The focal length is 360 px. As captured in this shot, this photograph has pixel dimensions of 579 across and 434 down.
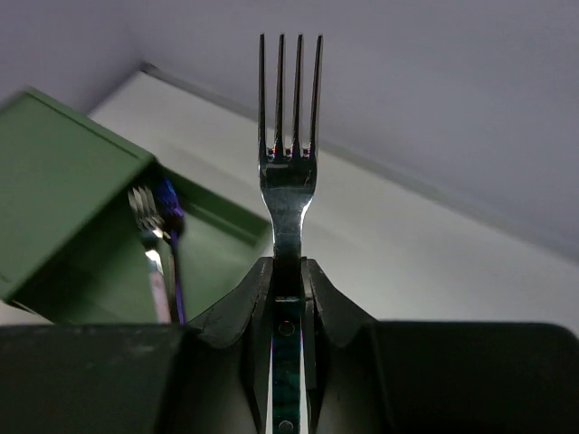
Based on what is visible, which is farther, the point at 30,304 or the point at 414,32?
the point at 414,32

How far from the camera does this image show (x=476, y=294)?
540 mm

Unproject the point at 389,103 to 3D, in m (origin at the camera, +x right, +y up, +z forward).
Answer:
(0.153, 0.166, 0.527)

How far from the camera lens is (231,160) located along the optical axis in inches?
26.68

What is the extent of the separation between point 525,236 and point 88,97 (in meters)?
0.824

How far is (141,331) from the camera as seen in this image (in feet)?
0.111

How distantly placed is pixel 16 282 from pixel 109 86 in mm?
527

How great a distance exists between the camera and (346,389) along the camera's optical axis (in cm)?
5.0

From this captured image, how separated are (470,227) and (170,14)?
652 mm

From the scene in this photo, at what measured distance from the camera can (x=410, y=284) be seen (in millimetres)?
548

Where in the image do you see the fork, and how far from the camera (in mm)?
[288,172], 129 mm

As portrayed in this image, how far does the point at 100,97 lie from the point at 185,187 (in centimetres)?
44.9

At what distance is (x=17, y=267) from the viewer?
12.96 inches

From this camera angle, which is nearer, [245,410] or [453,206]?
[245,410]

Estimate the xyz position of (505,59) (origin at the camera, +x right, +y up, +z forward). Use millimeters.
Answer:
(245, 175, 395)

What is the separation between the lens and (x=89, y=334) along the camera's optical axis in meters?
0.034

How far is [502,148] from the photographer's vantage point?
1.566 feet

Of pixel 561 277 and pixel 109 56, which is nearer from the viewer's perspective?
pixel 561 277
